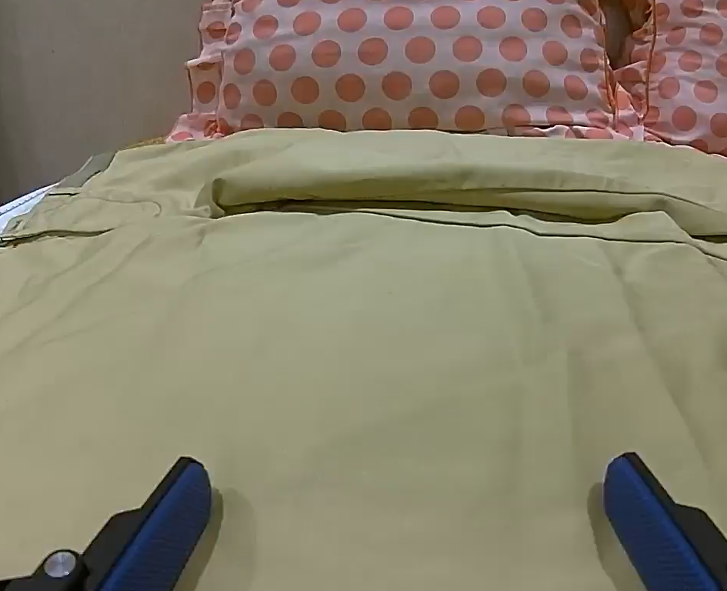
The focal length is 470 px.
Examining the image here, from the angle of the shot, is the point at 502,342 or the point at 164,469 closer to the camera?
the point at 164,469

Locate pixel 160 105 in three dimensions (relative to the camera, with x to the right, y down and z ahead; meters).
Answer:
(-0.295, -0.275, 0.598)

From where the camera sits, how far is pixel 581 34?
40.1cm

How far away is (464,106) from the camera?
1.374ft

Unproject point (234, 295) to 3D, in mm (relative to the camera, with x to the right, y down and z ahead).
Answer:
(-54, -1, 192)

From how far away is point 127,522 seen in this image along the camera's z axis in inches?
3.06

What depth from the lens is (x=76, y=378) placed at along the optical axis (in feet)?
0.498

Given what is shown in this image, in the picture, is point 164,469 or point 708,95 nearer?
point 164,469

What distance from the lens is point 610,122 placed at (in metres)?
0.412

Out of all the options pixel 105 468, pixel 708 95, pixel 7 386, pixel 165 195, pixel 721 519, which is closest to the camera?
pixel 721 519

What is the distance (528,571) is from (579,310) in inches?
4.16

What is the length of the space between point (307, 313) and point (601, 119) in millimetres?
393

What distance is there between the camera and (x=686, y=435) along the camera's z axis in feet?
0.370

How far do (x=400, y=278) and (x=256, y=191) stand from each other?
116 mm

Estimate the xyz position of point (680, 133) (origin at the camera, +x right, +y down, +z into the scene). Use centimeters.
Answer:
(33.1, -18.3, 40.2)

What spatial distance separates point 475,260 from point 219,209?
155mm

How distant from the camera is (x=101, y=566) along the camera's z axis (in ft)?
0.208

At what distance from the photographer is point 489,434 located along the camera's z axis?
0.416 ft

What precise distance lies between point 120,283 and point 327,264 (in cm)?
10.1

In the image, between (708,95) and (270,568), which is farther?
(708,95)

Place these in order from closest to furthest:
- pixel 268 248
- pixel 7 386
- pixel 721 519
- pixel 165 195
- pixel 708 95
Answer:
pixel 721 519, pixel 7 386, pixel 268 248, pixel 165 195, pixel 708 95

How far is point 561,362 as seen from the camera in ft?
0.479

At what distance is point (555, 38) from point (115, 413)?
1.564 feet
